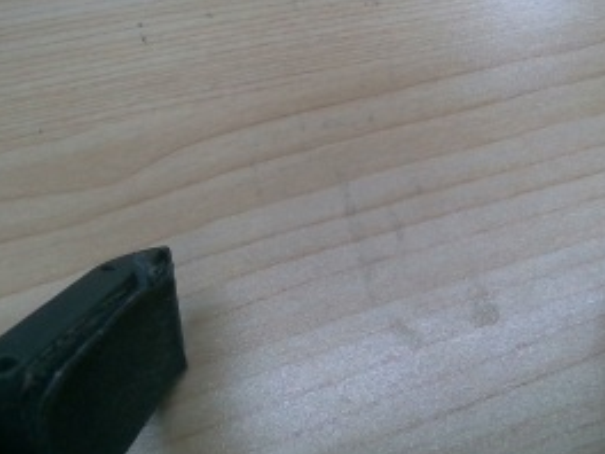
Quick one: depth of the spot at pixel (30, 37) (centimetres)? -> Looks like 15.4 centimetres.
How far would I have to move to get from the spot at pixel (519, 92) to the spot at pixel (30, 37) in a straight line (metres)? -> Best guess: 0.141 metres.
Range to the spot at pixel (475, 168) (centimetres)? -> I'd estimate 12.4 centimetres.
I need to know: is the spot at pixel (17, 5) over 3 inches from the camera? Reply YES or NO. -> YES.
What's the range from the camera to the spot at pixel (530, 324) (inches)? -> Its depth is about 4.1 inches.
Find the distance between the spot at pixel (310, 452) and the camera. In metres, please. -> About 0.099 metres.
